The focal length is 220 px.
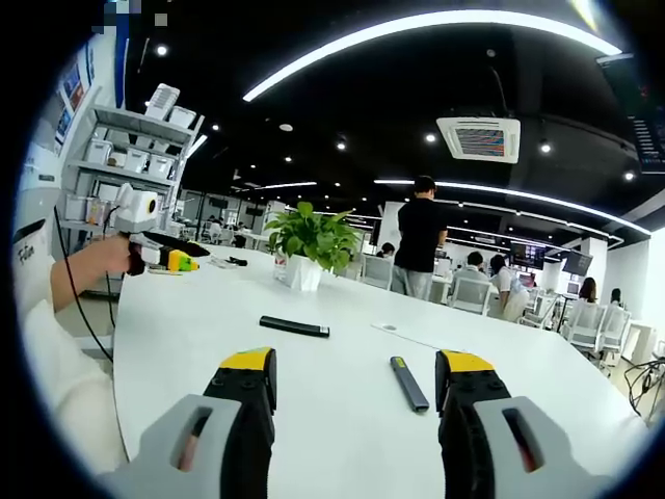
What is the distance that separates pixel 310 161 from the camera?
4.575 metres

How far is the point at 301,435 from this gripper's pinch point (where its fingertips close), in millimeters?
142

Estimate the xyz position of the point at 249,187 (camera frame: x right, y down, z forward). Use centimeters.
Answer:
(-267.1, -180.5, 519.9)

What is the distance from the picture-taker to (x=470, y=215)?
5373mm

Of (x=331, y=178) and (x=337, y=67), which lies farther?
(x=331, y=178)

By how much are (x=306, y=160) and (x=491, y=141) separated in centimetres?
382.2

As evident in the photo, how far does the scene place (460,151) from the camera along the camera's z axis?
2369 millimetres

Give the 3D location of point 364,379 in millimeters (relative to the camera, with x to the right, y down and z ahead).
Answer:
(21, 190, 296)

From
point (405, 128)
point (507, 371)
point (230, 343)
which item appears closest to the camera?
point (230, 343)

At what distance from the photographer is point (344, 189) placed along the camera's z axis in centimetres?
555.2

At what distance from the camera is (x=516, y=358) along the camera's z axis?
40.2 cm

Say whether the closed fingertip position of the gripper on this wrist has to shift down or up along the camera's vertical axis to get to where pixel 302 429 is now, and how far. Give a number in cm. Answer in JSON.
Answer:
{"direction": "down", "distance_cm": 12.4}

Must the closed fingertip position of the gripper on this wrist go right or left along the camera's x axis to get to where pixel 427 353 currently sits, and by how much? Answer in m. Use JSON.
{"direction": "right", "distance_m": 0.157}

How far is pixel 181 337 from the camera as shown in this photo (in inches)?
10.17

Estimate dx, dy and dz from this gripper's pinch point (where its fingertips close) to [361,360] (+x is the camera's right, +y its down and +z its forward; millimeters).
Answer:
(8, 133, 235)

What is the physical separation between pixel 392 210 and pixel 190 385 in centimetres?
550.3

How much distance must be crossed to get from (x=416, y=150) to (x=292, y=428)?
3.904 meters

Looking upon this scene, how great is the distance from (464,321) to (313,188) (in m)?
5.177

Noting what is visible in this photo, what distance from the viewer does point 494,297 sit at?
2.514 metres

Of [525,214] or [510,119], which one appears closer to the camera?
[510,119]

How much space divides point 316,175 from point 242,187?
2.045 meters

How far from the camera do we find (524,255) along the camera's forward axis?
8.339ft

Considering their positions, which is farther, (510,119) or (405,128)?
(405,128)

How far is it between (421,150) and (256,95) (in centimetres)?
272.3

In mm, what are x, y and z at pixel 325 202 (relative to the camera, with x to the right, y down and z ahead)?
(-637, -1382, 5553)

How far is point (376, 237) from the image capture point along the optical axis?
553.8 centimetres

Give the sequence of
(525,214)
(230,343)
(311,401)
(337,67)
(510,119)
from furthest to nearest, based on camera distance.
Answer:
1. (525,214)
2. (337,67)
3. (510,119)
4. (230,343)
5. (311,401)
